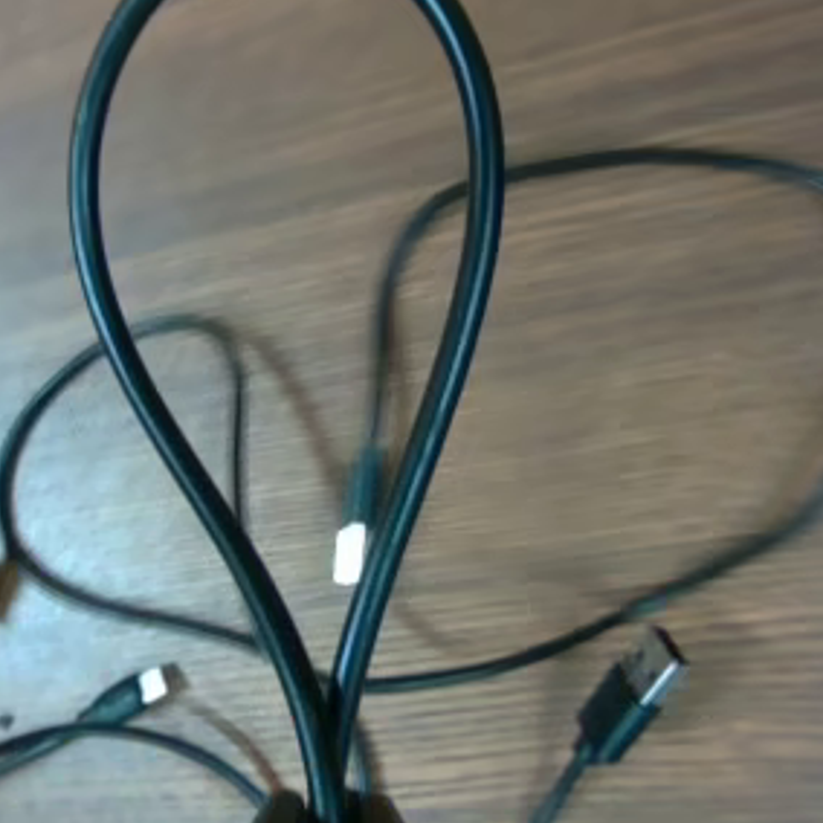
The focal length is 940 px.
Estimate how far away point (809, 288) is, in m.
0.21
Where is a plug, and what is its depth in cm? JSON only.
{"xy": [627, 699], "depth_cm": 21.4}
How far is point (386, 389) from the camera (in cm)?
23.4
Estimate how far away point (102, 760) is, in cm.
25.4
